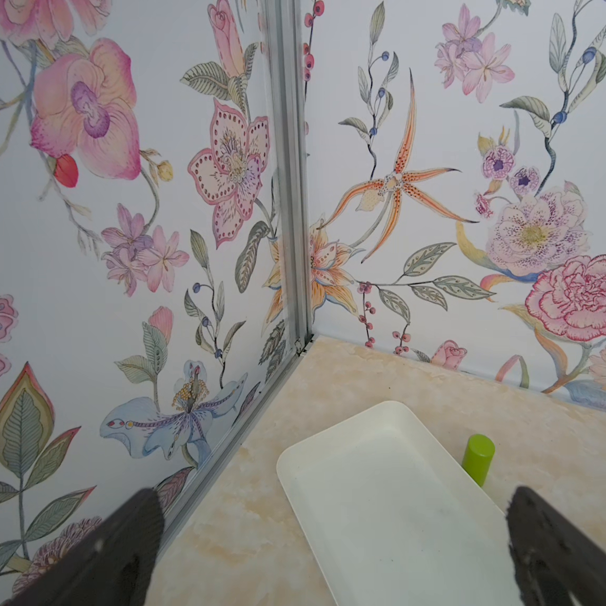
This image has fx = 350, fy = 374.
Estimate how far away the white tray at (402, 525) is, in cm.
35.8
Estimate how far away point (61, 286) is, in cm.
28.2
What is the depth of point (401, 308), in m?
0.610
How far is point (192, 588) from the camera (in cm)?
34.1
